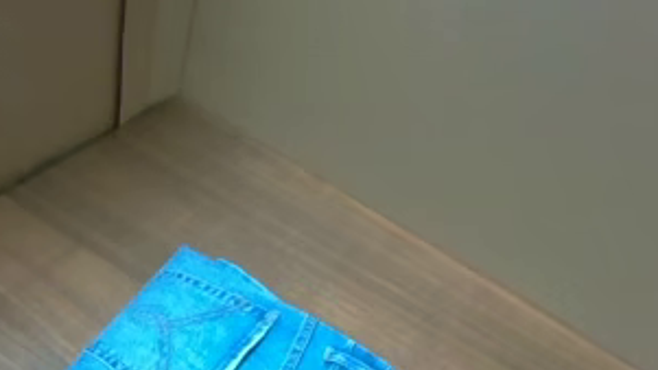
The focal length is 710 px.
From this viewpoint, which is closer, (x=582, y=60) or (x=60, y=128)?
(x=582, y=60)

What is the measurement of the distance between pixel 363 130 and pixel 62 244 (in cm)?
33.7

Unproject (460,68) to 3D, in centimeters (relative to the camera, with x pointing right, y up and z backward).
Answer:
(12.5, 10.9, -69.6)

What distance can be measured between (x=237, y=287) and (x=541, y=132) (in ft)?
1.048

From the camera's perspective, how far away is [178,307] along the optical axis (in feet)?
1.959

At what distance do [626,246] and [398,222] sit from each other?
24.5cm

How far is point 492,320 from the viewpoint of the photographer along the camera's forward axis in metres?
0.742

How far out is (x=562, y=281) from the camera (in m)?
0.744

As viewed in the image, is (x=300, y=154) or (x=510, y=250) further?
(x=300, y=154)

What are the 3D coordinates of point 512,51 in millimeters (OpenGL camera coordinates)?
(166, 119, -661)

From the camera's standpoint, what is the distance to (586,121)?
65.4 centimetres

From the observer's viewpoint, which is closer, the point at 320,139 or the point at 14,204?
the point at 14,204

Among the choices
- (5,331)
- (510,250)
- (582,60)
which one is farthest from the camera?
(510,250)

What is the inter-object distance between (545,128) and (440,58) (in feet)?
0.392

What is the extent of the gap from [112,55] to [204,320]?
0.330m

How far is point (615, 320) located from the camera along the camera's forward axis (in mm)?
734

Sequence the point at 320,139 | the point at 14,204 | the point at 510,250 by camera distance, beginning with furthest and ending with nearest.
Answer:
the point at 320,139 → the point at 510,250 → the point at 14,204

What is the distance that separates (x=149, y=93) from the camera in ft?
2.812

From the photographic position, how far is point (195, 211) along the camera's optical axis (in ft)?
2.477

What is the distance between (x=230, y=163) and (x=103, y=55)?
0.181m

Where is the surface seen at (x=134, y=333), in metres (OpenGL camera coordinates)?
(-0.160, -0.122, -0.569)

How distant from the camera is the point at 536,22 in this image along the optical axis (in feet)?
2.090

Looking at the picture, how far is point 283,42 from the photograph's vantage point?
0.789 meters
